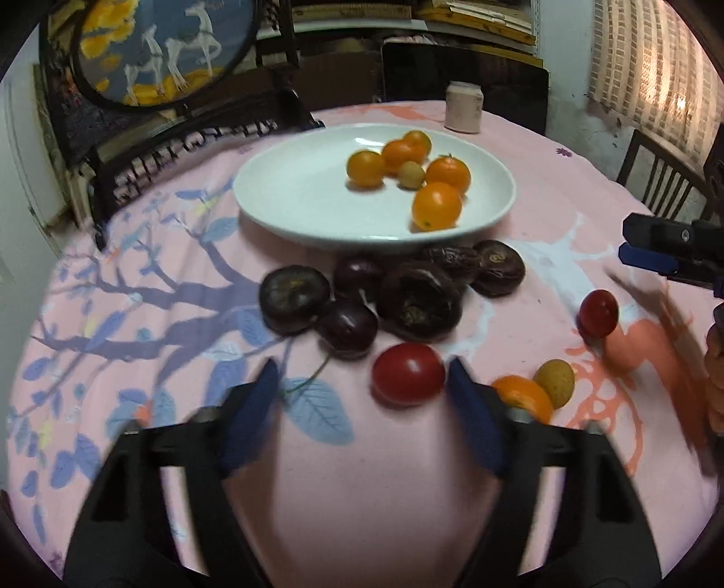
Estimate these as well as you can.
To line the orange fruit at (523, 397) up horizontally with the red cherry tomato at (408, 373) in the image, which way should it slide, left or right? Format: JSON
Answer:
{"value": "left"}
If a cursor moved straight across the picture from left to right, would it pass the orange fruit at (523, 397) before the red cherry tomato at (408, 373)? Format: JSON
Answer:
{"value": "no"}
